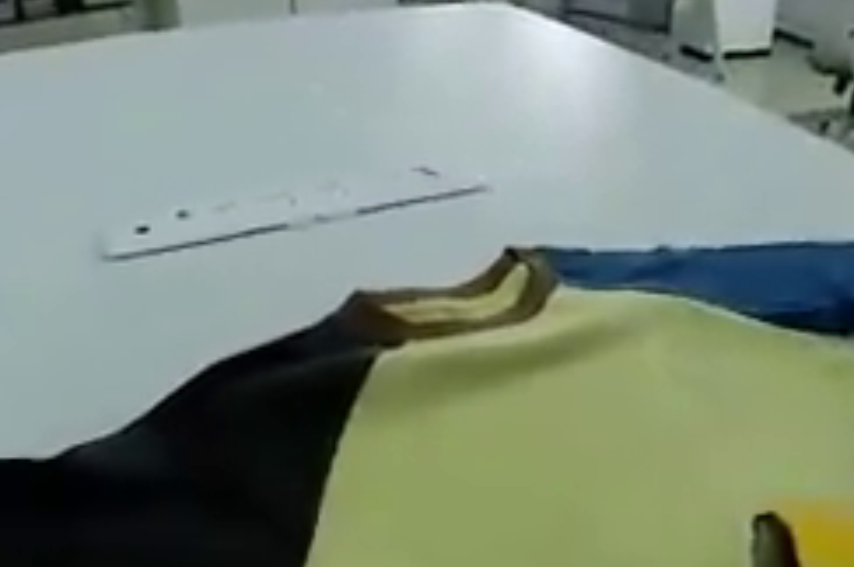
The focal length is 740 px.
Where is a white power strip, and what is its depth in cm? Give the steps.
Pixel: (372, 194)
Edge pixels: (104, 241), (466, 175)
Apparent size = √((466 - 104)² + (241 - 175)²) = 368 px
Physical size ≈ 28.5 cm
Depth = focal length × physical size / apparent size = 740 × 28.5 / 368 = 57.3 cm
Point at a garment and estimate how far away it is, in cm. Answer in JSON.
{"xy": [498, 484], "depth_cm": 30.2}
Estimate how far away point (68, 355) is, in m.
0.382
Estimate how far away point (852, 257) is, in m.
0.476
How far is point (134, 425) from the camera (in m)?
0.330
